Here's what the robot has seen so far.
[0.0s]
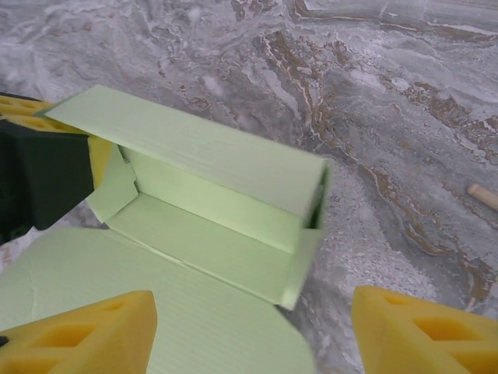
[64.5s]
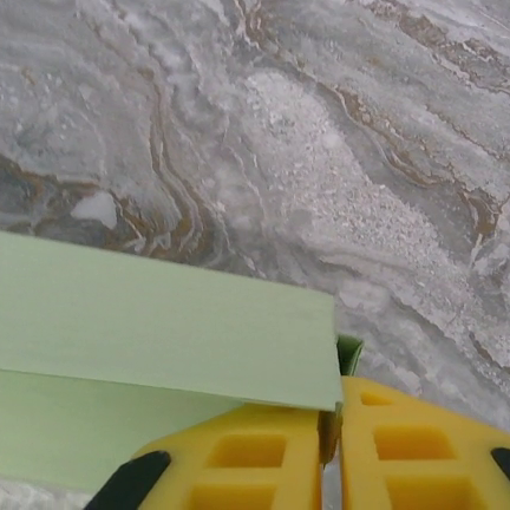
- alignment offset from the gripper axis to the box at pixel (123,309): 3.9 centimetres left, 2.0 centimetres up
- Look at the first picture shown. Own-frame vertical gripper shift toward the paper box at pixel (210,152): Up
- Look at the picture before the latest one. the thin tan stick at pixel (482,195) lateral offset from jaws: 18.4 centimetres right
